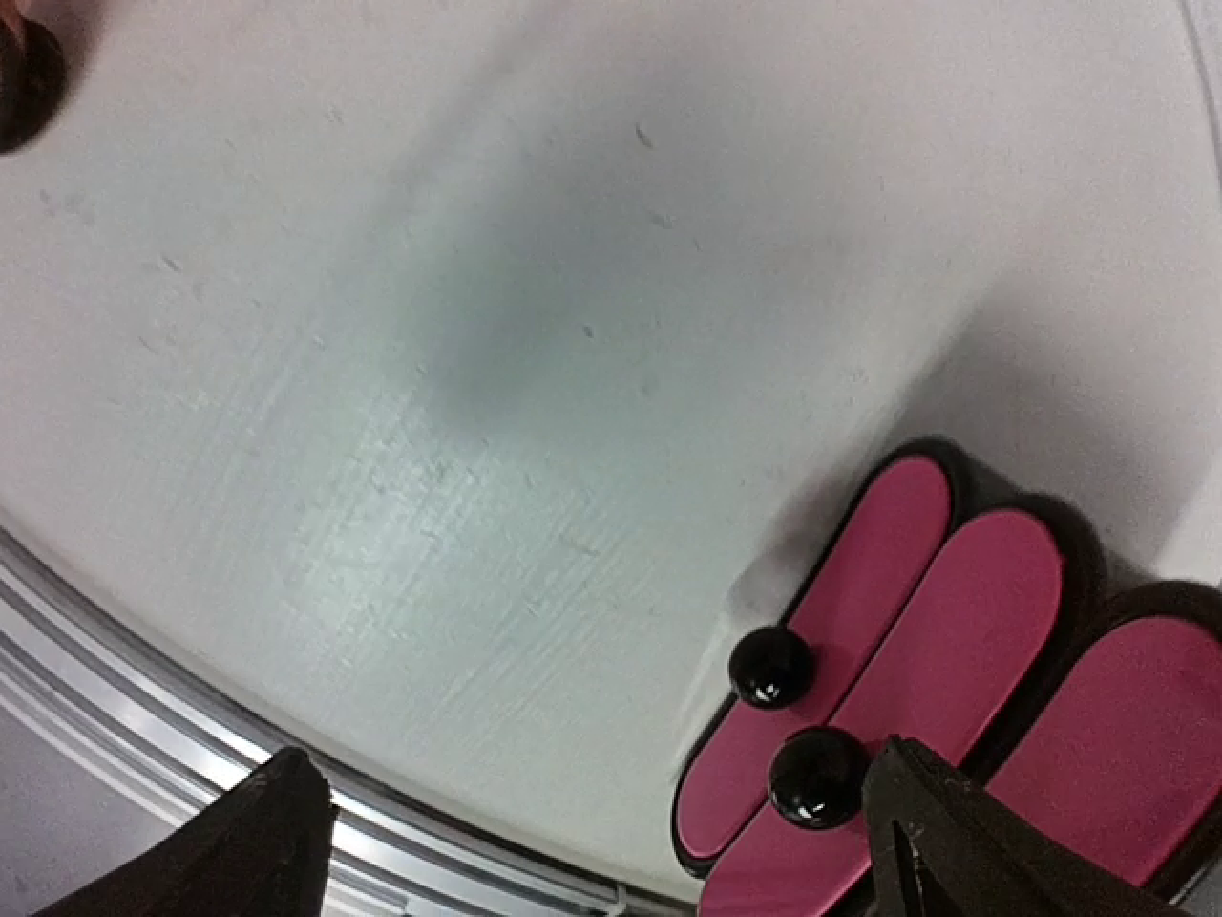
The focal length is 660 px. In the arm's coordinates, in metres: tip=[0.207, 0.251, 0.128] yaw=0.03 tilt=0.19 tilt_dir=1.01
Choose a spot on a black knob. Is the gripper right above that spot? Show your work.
Black knob: at (816, 774)
Where the gripper would land: (556, 492)
Offset right in the image ≈ 0.062 m
Offset up in the image ≈ -0.051 m
Image right, in the arm's axes = (cos(yaw), sin(yaw)) = (cos(0.03), sin(0.03)) = (1.000, 0.030)
Image up, in the arm's axes = (-sin(yaw), cos(yaw)) = (-0.030, 1.000)
Move = offset right × image right + offset up × image up = 0.062 × (1.000, 0.030) + (-0.051) × (-0.030, 1.000) = (0.064, -0.049) m
Goal = tip + move = (0.207, 0.251) + (0.064, -0.049) = (0.271, 0.202) m
Distance to move = √(0.064² + (-0.049)²) = 0.081 m
Lined up (within 0.02 m)? 0.081 ≥ 0.02, so no
